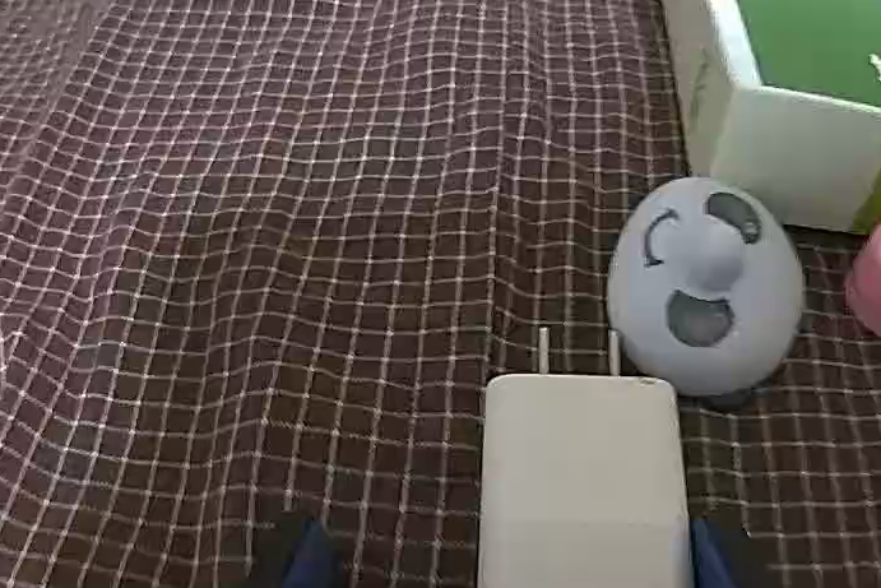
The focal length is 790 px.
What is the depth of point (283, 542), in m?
0.102
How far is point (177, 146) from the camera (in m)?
0.182
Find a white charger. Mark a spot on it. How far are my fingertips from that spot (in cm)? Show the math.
Where the fingertips would meet: pixel (501, 530), depth ≈ 13.1 cm
White charger: pixel (580, 509), depth ≈ 11.3 cm
Ahead = object depth − fingertip depth = 11.3 − 13.1 = -1.8 cm
Right of the fingertips ≈ 1.2 cm
Down from the fingertips ≈ -0.8 cm
Distance = √(ahead² + right² + down²) = √((-1.8)² + 1.2² + (-0.8)²) = 2.3 cm
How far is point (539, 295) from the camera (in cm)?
15.9
